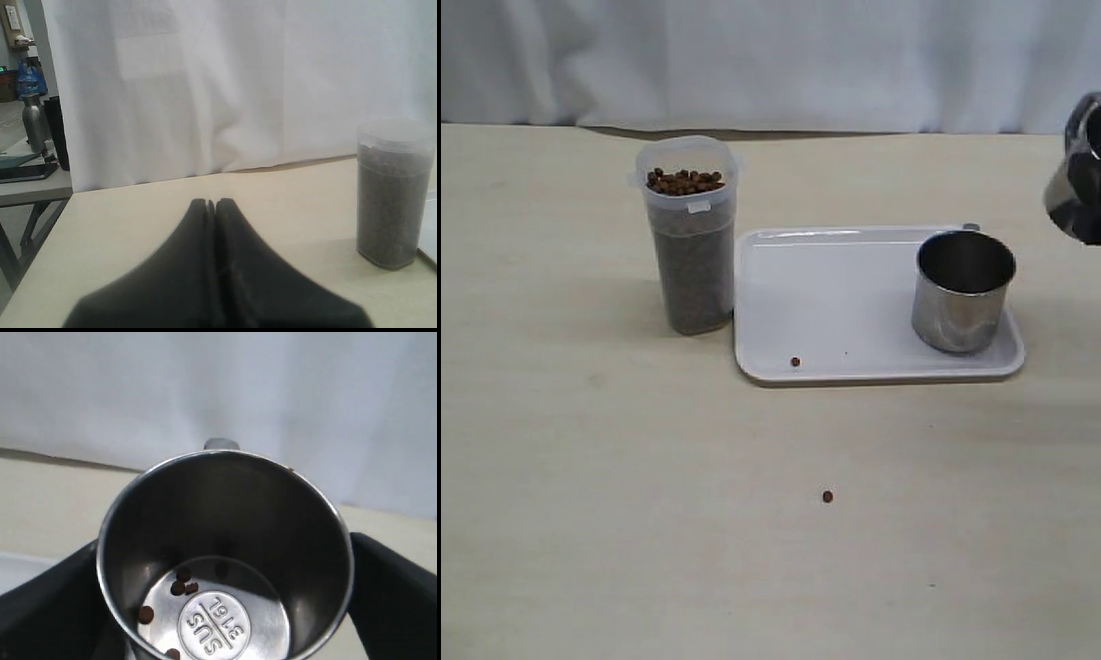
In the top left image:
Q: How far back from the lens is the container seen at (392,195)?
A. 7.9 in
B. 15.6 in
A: B
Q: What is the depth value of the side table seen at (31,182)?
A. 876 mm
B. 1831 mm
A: A
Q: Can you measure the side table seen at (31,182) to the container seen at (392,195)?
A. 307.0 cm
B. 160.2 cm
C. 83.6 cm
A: C
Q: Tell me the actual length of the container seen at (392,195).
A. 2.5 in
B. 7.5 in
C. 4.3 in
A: B
